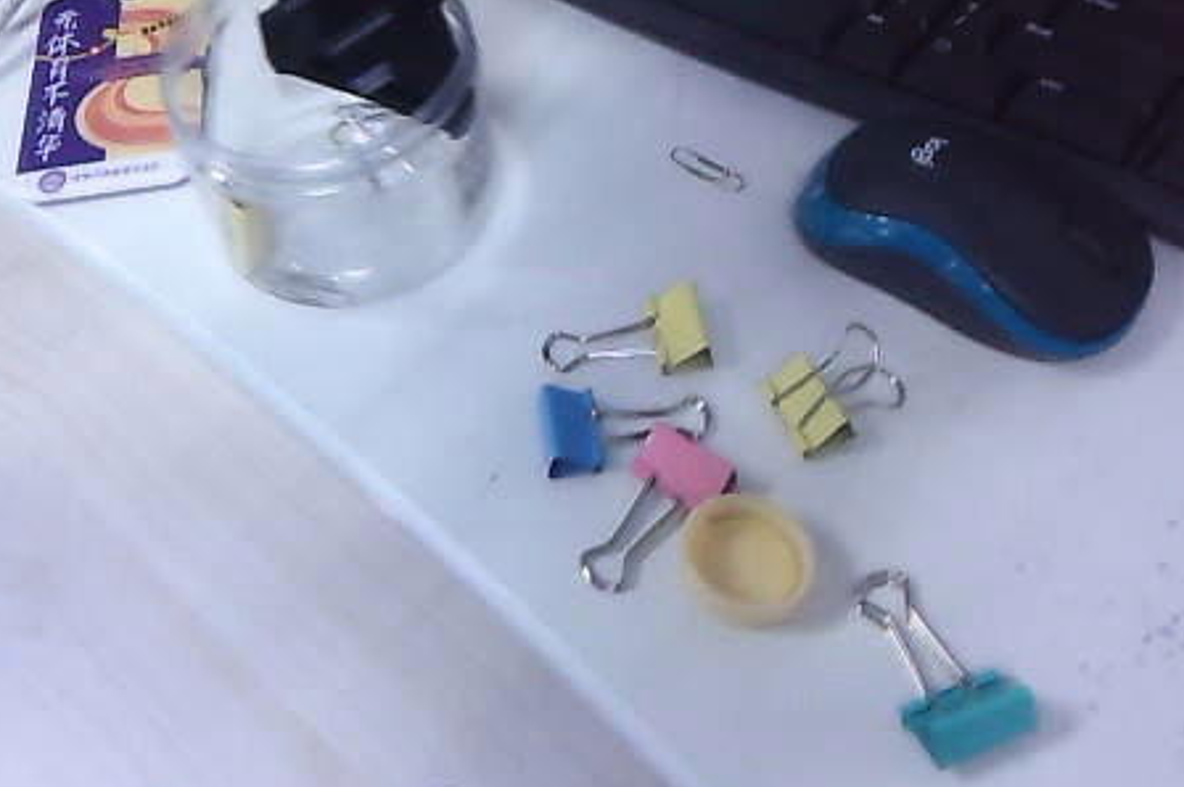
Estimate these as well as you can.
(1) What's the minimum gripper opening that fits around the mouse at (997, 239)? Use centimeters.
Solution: 5.4cm
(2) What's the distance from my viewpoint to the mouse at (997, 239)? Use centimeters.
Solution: 32.9cm
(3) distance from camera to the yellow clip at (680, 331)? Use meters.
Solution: 0.357m
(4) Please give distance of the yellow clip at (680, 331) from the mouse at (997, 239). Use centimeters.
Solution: 8.8cm
